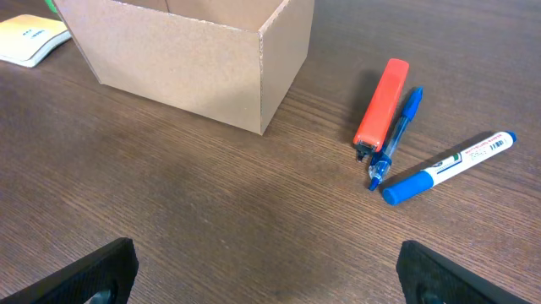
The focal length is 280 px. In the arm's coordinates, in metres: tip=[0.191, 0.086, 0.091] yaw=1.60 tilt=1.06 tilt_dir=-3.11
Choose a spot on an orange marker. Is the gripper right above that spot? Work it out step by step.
Orange marker: at (370, 134)
Going straight down, the gripper lands at: (267, 297)
Gap right in the picture ~ 0.082 m
Gap up in the picture ~ 0.115 m
Picture right, in the arm's axes = (cos(yaw), sin(yaw)) = (cos(1.60), sin(1.60)) = (-0.029, 1.000)
Picture up, in the arm's axes = (-sin(yaw), cos(yaw)) = (-1.000, -0.029)
Move = gap right * picture right + gap up * picture up = 0.082 * (-0.029, 1.000) + 0.115 * (-1.000, -0.029) = (-0.117, 0.079) m
Target = tip + move = (0.191, 0.086) + (-0.117, 0.079) = (0.074, 0.165) m
Length of the move = sqrt((-0.117)**2 + 0.079**2) = 0.141 m
Lined up (within 0.02 m)? 0.141 >= 0.02, so no
